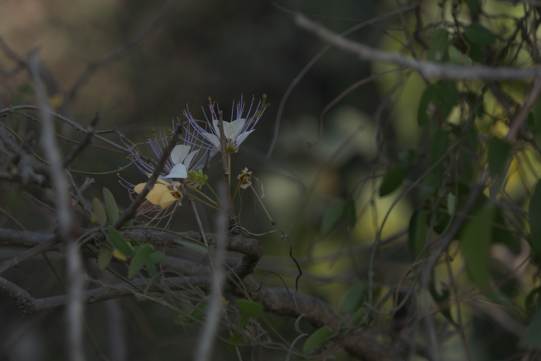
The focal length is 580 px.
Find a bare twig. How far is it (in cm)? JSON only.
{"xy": [83, 143], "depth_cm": 43.0}
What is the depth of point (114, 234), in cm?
49.4
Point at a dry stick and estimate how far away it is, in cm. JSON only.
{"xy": [150, 181], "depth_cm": 44.5}
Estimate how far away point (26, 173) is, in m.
0.41
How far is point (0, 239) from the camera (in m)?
0.70
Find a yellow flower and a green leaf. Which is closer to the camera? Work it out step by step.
Yellow flower: at (161, 192), depth ≈ 55.4 cm
Green leaf: at (479, 249), depth ≈ 44.1 cm
Comparison: 44.1 < 55.4
Closer: green leaf
